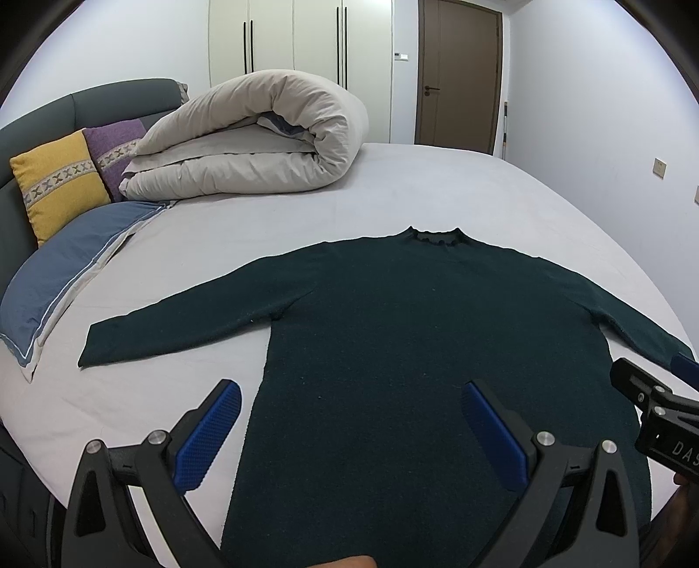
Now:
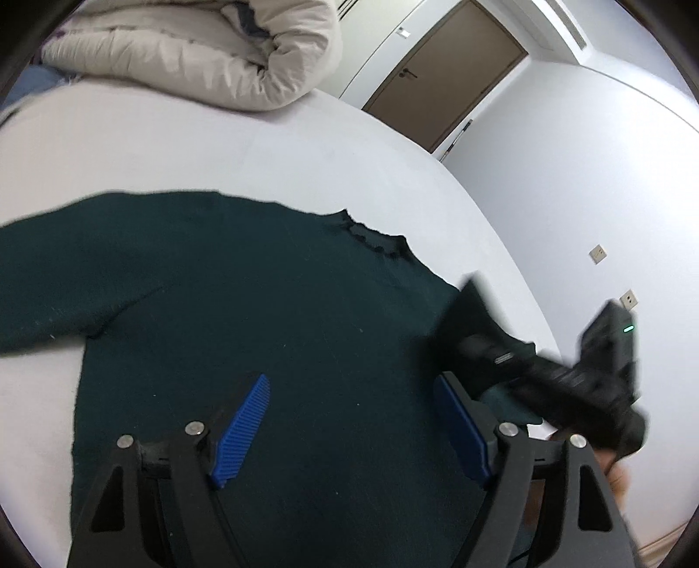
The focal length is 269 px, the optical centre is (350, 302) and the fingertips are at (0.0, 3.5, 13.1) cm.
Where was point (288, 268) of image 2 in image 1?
[379, 267]
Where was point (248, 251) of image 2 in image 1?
[354, 264]
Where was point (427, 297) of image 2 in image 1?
[489, 262]
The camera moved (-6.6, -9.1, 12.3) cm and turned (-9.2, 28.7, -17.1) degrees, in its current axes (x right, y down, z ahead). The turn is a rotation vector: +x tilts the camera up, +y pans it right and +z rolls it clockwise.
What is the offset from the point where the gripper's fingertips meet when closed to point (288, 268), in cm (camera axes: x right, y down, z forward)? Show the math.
Match in image 1: (379, 267)
Lens distortion: small
Corrected for the turn = (379, 267) rotated by (9.2, -28.7, 17.1) degrees = (256, 207)
Disparity in y = 207 - 268 = -61 px
Pixels from centre = 207 - 302 = -95 px
Depth = (focal length × move down - pixels from centre × move ahead) / disparity = (269 × (-9.1) - (-95) × 12.3) / (-61) = (-2447.9 - (-1168.5)) / (-61) = -1279.4 / (-61) = 21.0 cm
Right of the camera ≈ -5.0 cm
Down from the camera ≈ -2.7 cm
Offset = (right, down, depth) - fingertips = (-5.0, -2.7, 21.0) - (0.0, 3.5, 13.1) = (-5.0, -6.2, 7.9) cm
Would the fingertips close on that exact spot? no
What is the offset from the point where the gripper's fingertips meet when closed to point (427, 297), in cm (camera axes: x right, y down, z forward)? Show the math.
Match in image 1: (489, 262)
Lens distortion: too large to triangulate
Depth ≈ 31.5 cm
Right of the camera ≈ 9.3 cm
Down from the camera ≈ -0.6 cm
Offset = (right, down, depth) - fingertips = (9.3, -0.6, 31.5) - (0.0, 3.5, 13.1) = (9.3, -4.1, 18.4) cm
Would the fingertips close on that exact spot? no
